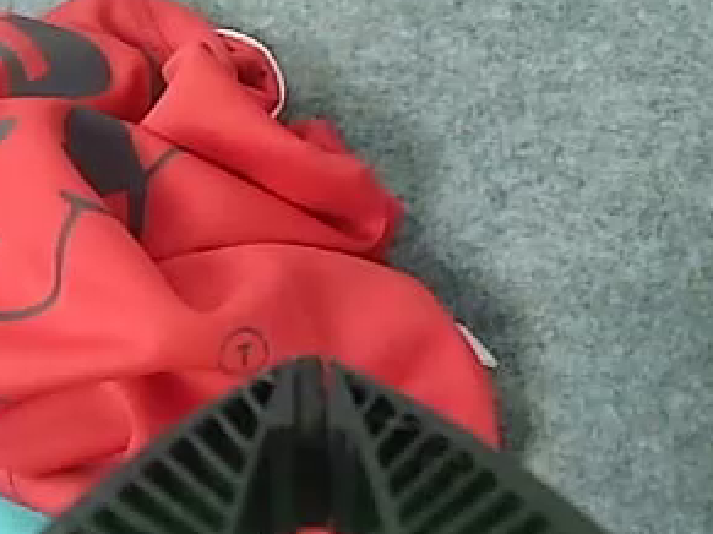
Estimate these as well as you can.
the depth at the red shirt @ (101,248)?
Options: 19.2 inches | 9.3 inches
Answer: 9.3 inches
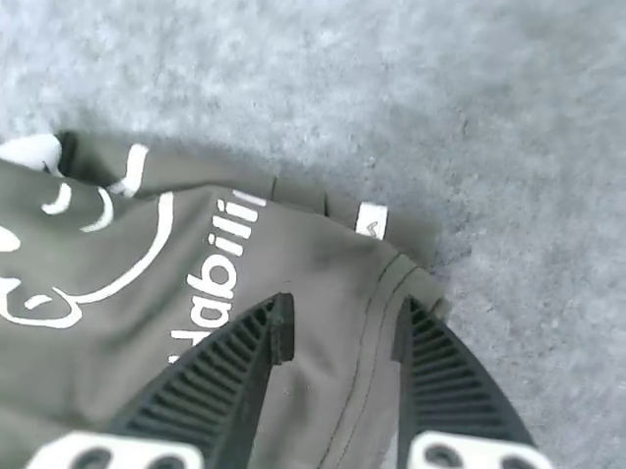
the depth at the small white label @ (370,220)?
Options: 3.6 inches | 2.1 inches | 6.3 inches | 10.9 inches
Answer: 6.3 inches
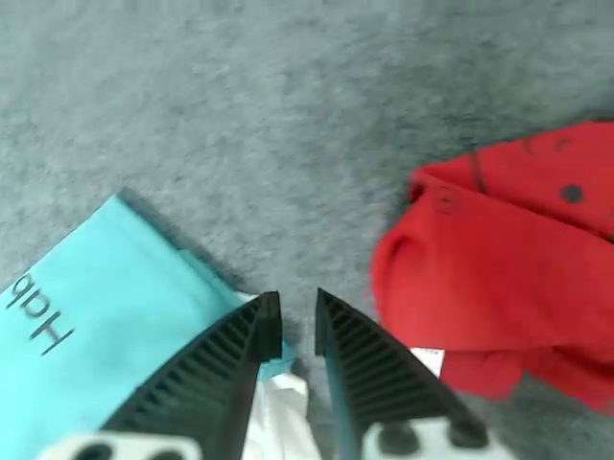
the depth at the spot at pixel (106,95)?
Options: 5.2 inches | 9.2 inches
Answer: 9.2 inches
